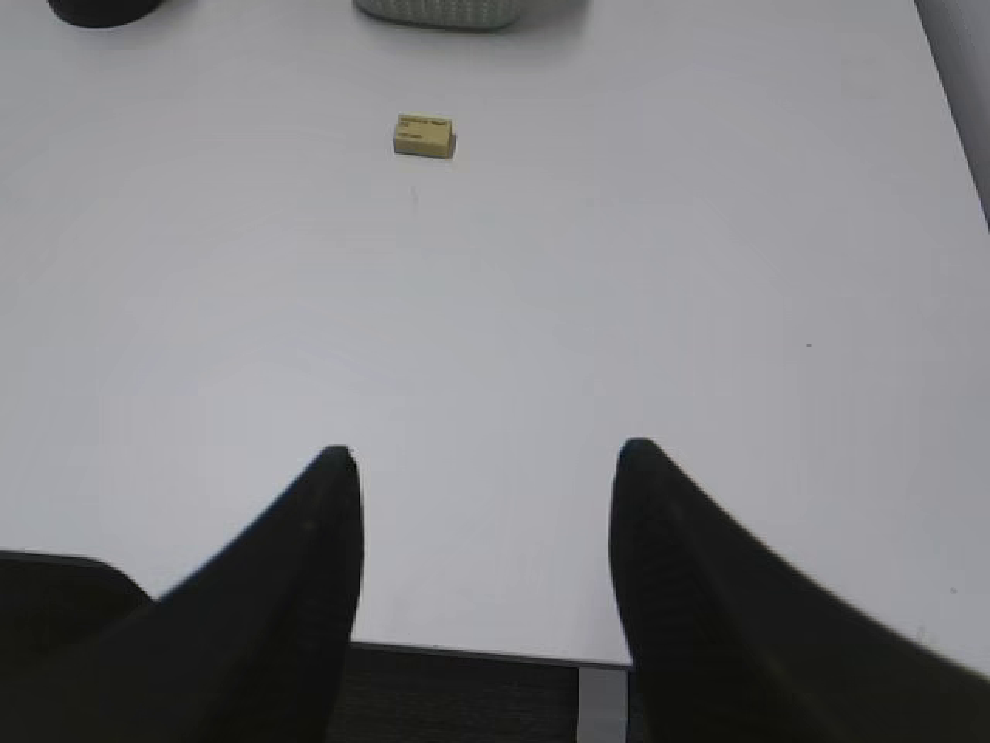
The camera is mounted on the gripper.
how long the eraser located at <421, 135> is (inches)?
1.3 in.
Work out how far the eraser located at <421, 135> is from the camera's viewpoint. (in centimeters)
43.5 cm.
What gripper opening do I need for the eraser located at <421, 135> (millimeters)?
23 mm.
